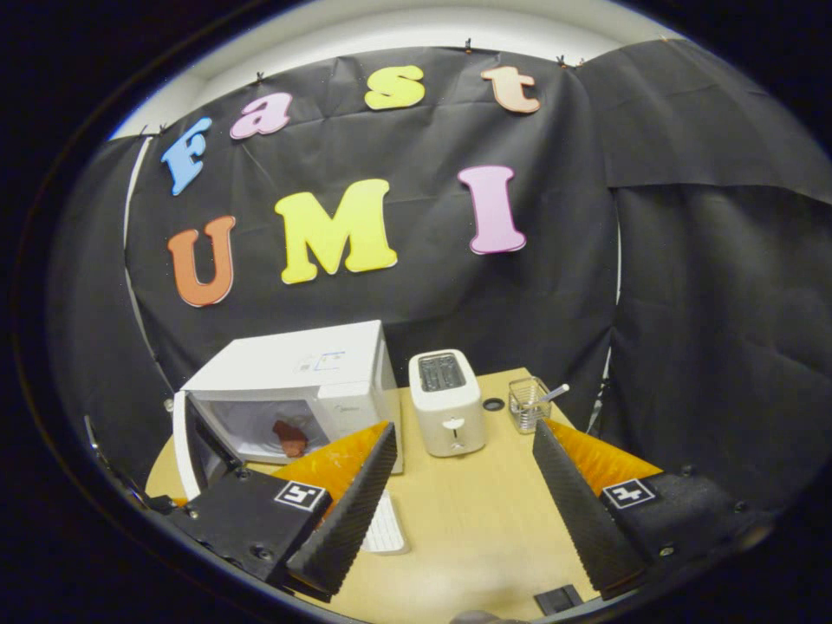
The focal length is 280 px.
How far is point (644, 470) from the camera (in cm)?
7.3
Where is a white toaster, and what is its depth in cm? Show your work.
Pixel: (447, 404)
Edges: (414, 409), (481, 397)
Size in pixels = √((481 − 414)² + (409 − 397)²) = 68 px
Actual size ≈ 11.7 cm
Depth = focal length × actual size / size in pixels = 280 × 11.7 / 68 = 48.2 cm
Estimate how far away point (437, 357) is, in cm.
62.2
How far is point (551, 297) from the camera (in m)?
0.873
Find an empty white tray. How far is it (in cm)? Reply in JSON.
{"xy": [386, 524], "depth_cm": 31.5}
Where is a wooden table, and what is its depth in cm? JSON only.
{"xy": [486, 511], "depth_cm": 34.8}
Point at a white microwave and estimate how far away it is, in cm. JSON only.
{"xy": [303, 367], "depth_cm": 41.7}
